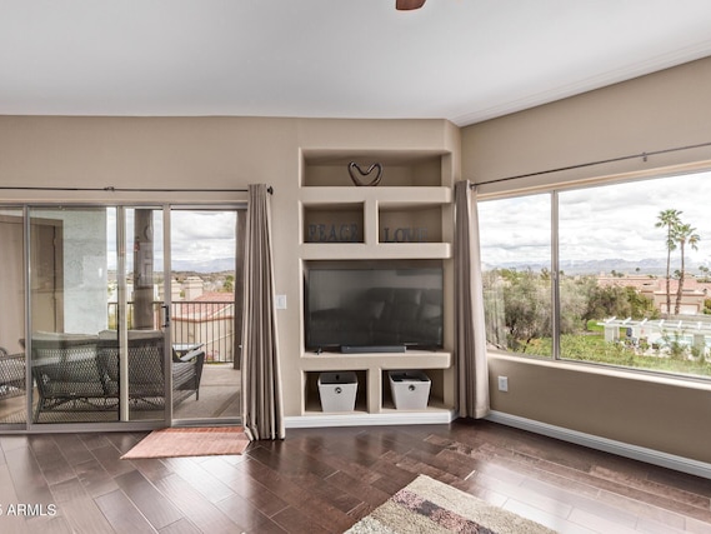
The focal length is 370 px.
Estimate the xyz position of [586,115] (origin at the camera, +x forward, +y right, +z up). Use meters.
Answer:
(2.86, 1.84, 1.20)

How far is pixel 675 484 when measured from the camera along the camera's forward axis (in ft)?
7.66

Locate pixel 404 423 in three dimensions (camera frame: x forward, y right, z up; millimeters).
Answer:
(3350, 453, -1427)

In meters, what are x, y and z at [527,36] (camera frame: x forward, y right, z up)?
(2.19, 1.05, 1.39)

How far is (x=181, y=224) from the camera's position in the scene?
11.3 ft

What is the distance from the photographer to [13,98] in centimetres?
300

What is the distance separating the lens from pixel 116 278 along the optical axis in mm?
3416

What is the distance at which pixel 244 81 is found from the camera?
2744mm

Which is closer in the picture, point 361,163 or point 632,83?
point 632,83

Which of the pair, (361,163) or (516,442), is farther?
(361,163)

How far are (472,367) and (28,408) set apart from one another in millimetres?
4020

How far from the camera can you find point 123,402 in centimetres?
344

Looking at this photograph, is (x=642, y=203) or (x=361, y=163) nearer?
(x=642, y=203)

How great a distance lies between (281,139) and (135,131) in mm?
1282

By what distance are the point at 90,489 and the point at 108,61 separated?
2.80 meters

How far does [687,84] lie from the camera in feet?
8.01

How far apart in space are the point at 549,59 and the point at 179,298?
11.6 feet

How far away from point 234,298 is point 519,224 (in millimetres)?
2735

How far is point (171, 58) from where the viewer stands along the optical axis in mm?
2429

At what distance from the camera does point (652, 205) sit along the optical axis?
2.72 meters

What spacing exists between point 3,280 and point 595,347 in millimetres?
5220
